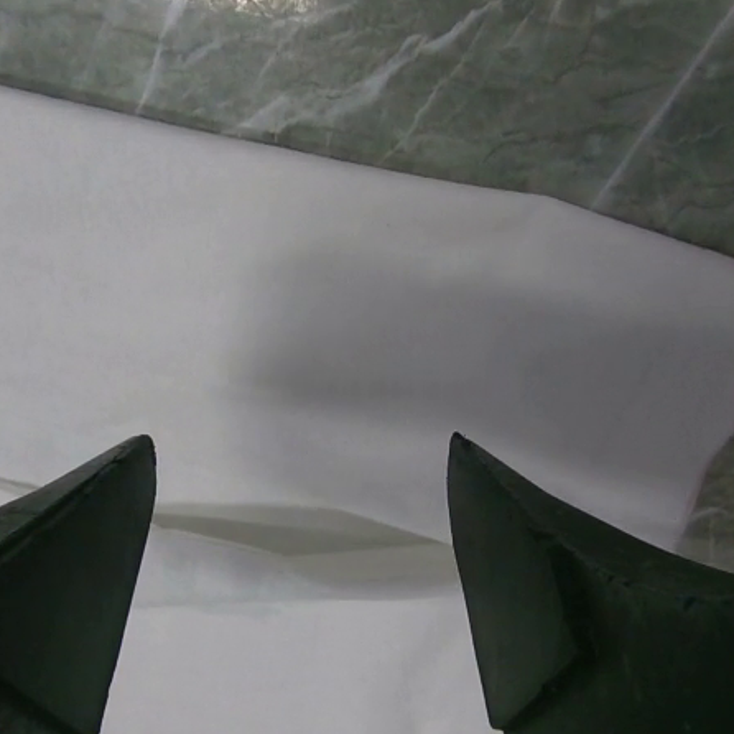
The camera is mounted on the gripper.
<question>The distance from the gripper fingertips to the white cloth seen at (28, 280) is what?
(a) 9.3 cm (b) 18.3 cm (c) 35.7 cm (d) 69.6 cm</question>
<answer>a</answer>
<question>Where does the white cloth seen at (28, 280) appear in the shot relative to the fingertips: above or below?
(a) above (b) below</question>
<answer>a</answer>
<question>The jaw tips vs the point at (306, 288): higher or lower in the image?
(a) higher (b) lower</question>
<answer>b</answer>
